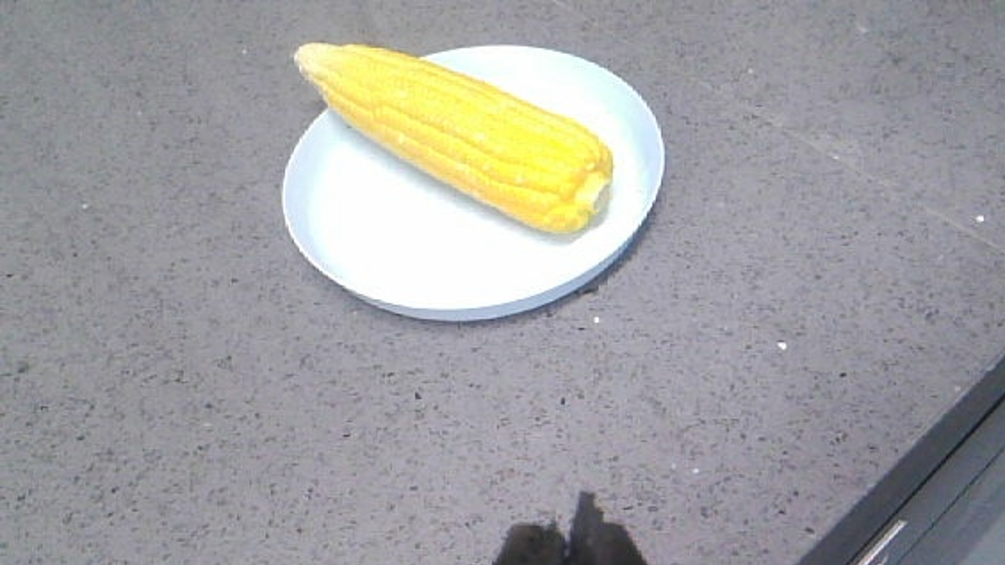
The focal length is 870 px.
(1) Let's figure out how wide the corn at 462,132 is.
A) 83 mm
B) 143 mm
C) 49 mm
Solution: C)
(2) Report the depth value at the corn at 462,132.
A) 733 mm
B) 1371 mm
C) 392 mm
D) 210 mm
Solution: C)
